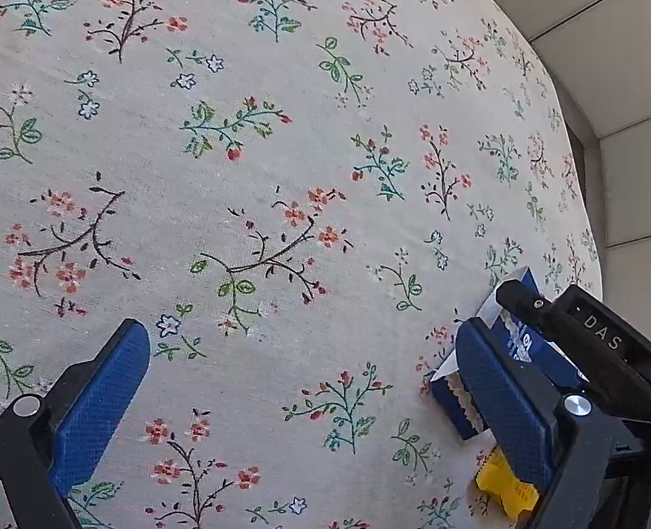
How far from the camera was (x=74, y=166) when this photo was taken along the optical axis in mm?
131

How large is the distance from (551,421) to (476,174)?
0.721 feet

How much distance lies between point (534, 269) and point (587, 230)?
166 mm

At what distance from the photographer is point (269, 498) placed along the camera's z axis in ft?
0.510

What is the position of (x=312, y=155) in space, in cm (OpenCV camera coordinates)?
(-0.6, -5.4, 19.0)

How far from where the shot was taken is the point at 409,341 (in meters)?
0.207

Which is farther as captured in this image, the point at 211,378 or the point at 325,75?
the point at 325,75

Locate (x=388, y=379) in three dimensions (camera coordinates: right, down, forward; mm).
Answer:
(32, 59, 196)

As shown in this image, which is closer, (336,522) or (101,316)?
(101,316)

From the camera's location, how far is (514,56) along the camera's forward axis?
0.319 m

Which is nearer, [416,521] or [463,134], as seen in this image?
[416,521]

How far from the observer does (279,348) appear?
0.168 metres

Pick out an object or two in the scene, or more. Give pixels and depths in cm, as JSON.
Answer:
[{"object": "box", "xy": [530, 350], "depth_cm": 23.9}, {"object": "packet", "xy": [504, 485], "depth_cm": 21.6}]

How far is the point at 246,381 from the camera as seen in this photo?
159 mm

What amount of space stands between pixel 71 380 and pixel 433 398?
18.6 centimetres

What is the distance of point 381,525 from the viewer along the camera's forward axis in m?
0.183

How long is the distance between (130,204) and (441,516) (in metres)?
0.246

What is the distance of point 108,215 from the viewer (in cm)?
13.7
